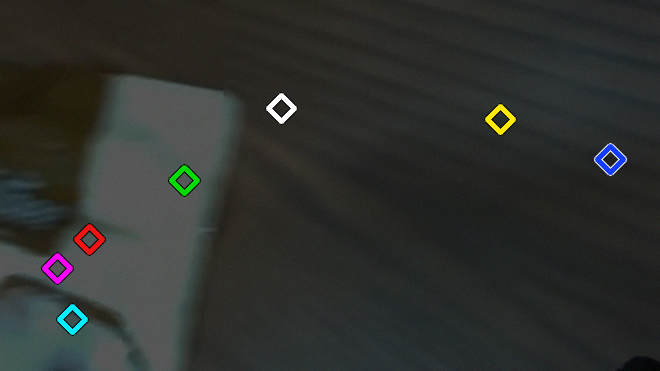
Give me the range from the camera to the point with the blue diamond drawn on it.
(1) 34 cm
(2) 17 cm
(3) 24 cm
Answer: (2) 17 cm
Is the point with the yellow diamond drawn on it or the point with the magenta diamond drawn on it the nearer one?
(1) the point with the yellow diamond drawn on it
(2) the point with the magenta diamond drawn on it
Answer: (1) the point with the yellow diamond drawn on it
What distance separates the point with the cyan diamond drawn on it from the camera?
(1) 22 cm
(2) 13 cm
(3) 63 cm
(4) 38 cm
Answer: (1) 22 cm
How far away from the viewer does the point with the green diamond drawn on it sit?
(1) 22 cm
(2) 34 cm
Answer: (1) 22 cm
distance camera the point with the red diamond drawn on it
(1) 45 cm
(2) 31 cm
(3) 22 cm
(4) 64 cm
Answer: (3) 22 cm
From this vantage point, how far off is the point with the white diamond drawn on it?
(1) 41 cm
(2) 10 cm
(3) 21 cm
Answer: (3) 21 cm
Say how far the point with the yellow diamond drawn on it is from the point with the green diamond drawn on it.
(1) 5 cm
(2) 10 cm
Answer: (2) 10 cm
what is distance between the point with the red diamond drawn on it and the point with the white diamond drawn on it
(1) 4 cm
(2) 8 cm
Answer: (2) 8 cm
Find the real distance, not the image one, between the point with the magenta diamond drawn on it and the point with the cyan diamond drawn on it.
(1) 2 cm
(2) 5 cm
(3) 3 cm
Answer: (1) 2 cm
